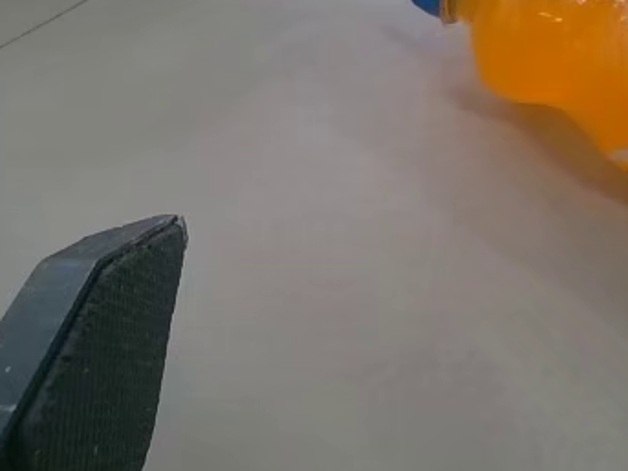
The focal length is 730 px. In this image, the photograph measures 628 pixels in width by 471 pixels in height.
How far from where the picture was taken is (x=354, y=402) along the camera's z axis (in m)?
0.17

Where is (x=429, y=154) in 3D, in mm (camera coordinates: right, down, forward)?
(35, -24, 216)

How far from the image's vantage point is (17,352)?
0.216ft

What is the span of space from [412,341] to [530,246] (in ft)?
0.15

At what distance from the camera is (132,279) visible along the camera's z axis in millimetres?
84

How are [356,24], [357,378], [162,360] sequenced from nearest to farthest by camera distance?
1. [162,360]
2. [357,378]
3. [356,24]

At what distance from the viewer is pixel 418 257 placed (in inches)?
7.73

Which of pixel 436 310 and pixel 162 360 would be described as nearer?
pixel 162 360

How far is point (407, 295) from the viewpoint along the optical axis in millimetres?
189

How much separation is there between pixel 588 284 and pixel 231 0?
161mm

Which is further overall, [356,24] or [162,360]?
[356,24]

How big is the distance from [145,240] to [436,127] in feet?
0.48

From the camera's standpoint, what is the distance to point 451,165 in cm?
21.4

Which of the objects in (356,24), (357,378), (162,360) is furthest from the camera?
(356,24)

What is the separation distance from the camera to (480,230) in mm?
201

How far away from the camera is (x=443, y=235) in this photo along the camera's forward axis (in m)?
0.20

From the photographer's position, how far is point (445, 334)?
0.18m

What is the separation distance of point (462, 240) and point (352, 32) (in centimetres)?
9.4

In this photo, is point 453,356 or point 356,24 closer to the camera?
point 453,356

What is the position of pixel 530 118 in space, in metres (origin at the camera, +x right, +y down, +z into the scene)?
(0.069, -0.037, 0.224)

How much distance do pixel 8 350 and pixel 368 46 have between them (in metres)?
0.20

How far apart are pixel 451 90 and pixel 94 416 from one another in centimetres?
18.4

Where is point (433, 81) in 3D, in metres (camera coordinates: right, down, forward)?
(0.039, -0.051, 0.234)
